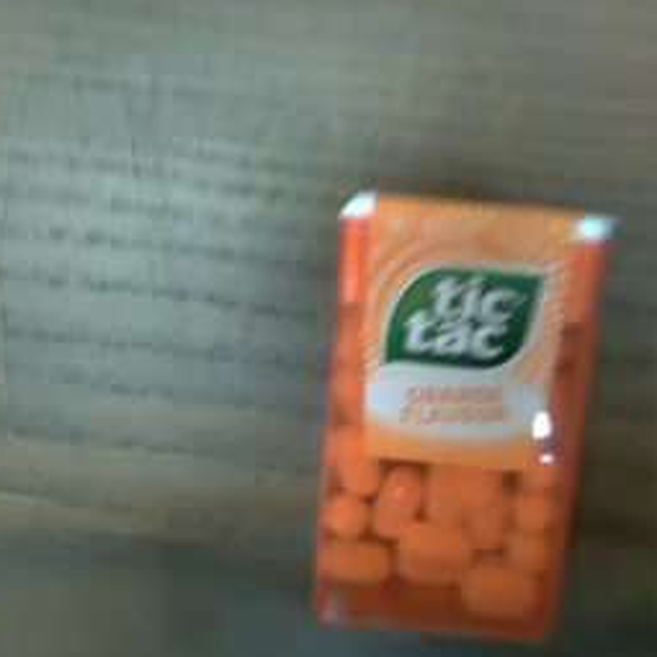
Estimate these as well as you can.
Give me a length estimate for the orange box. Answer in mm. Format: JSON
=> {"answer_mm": 60}
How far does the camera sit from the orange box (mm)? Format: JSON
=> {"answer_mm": 111}
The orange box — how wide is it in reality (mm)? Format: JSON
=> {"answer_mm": 35}
